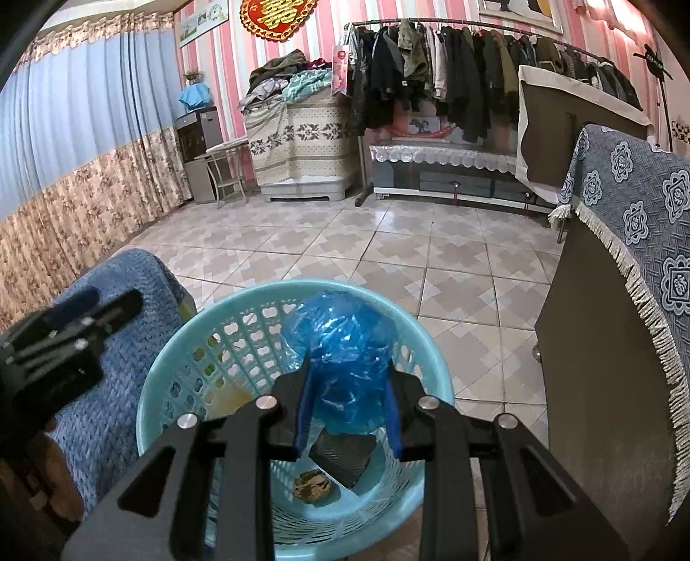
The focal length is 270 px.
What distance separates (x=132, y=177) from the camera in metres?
1.857

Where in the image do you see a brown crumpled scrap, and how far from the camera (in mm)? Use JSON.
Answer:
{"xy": [313, 486], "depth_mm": 263}

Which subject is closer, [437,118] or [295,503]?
[295,503]

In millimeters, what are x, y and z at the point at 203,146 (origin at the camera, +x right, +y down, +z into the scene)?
(-1449, -1384, 2161)

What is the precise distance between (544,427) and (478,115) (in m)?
1.555

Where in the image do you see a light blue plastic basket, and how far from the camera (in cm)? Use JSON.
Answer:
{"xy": [181, 345], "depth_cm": 21.5}

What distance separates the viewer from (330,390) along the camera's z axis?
10.4 centimetres

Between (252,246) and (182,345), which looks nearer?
(182,345)

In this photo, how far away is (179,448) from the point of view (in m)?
0.049

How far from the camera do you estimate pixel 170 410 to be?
0.593 feet

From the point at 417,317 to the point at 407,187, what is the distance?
3.894 ft

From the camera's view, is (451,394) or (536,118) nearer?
(451,394)

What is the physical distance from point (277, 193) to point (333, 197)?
47.3 centimetres

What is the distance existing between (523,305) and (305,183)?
1.645 metres

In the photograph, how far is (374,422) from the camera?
107 mm

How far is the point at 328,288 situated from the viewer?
26.6cm

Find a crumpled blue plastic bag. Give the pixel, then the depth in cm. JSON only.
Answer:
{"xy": [341, 341], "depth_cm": 10.9}

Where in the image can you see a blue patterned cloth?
(625, 225)

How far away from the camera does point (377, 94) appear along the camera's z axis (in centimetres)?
138.6

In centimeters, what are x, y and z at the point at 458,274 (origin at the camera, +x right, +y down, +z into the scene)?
(48.5, -3.9, 108.1)

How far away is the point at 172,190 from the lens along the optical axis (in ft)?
7.734
